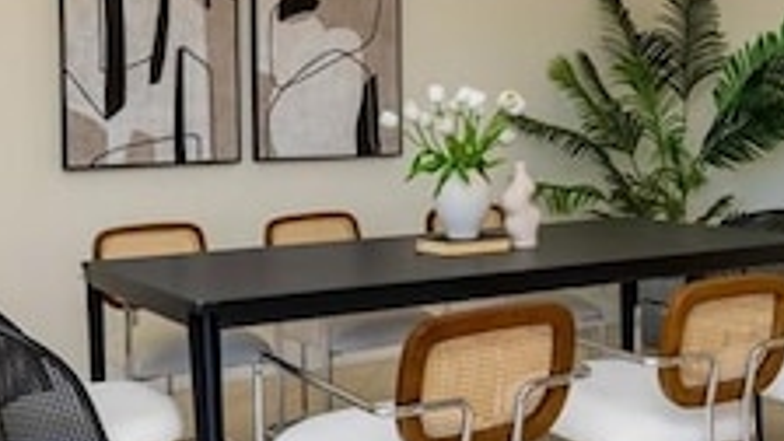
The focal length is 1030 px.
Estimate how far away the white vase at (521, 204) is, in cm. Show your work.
Opposite edges: (514, 161), (527, 248)
True size ≈ 26.3 cm
Apparent size = √((527 − 514)² + (248 − 161)²) = 88 px
Distance = focal length × true size / apparent size = 1030 × 26.3 / 88 = 307.8 cm
